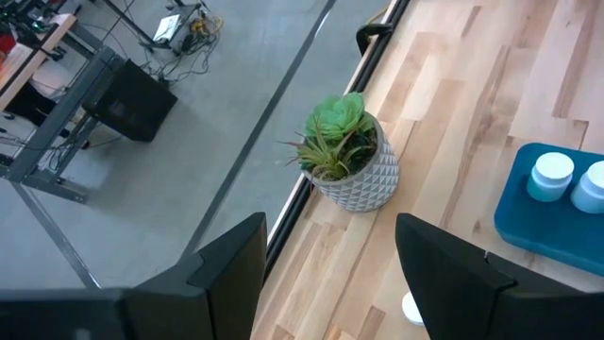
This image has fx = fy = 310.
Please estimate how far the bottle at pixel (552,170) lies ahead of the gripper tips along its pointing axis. 24.3 centimetres.
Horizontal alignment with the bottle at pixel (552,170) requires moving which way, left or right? Right.
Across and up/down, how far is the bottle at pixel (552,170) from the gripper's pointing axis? Right 28.3 centimetres and down 6.4 centimetres.
